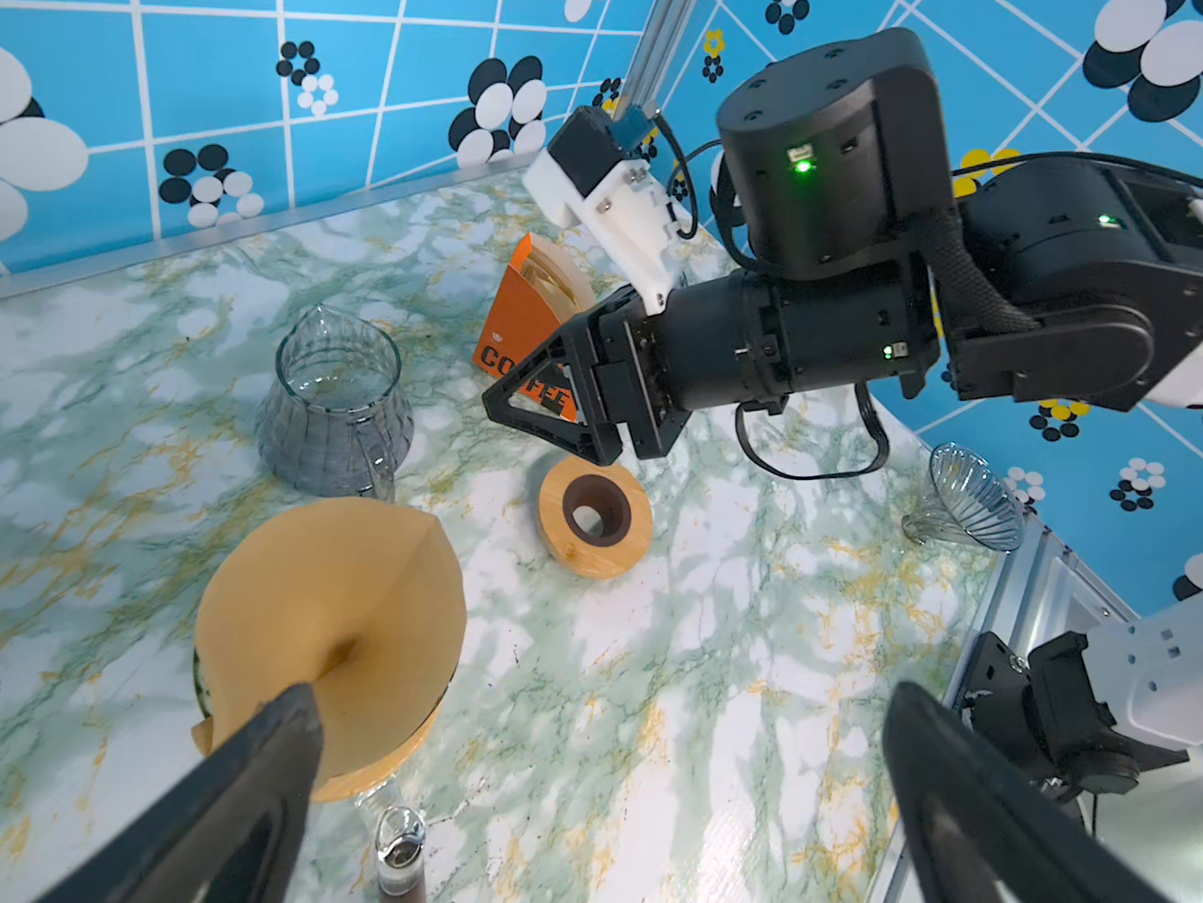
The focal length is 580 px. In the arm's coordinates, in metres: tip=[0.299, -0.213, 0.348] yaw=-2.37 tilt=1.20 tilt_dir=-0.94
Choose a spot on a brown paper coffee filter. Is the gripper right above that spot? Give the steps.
Brown paper coffee filter: pixel (337, 608)
Spot straight below the gripper: (415, 841)
Gap right in the picture ≈ -0.056 m
Gap up in the picture ≈ 0.076 m
Picture right, in the arm's axes = (cos(yaw), sin(yaw)) = (cos(-2.37), sin(-2.37)) = (-0.717, -0.697)
Picture up, in the arm's axes = (-sin(yaw), cos(yaw)) = (0.697, -0.717)
Move = gap right × picture right + gap up × picture up = -0.056 × (-0.717, -0.697) + 0.076 × (0.697, -0.717) = (0.093, -0.015) m
New position = tip + move = (0.299, -0.213) + (0.093, -0.015) = (0.392, -0.228) m
Length of the move = √(0.093² + (-0.015)²) = 0.094 m
Lined up (within 0.02 m)? 0.094 ≥ 0.02, so no
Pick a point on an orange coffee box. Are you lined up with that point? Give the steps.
Orange coffee box: pixel (524, 322)
Spot straight below the gripper: (415, 841)
Gap right in the picture ≈ 0.028 m
Gap up in the picture ≈ 0.333 m
Picture right, in the arm's axes = (cos(yaw), sin(yaw)) = (cos(-2.37), sin(-2.37)) = (-0.717, -0.697)
Picture up, in the arm's axes = (-sin(yaw), cos(yaw)) = (0.697, -0.717)
Move = gap right × picture right + gap up × picture up = 0.028 × (-0.717, -0.697) + 0.333 × (0.697, -0.717) = (0.212, -0.258) m
New position = tip + move = (0.299, -0.213) + (0.212, -0.258) = (0.511, -0.471) m
Length of the move = √(0.212² + (-0.258)²) = 0.334 m
Lined up (within 0.02 m)? 0.334 ≥ 0.02, so no
